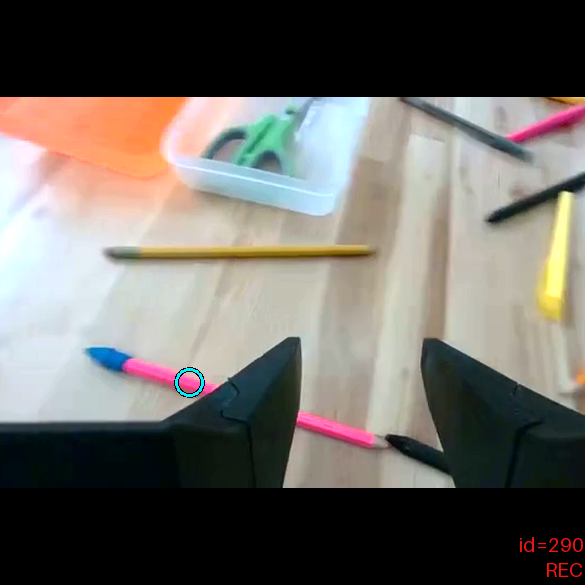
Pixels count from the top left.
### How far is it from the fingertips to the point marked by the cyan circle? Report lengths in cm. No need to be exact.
13 centimeters.

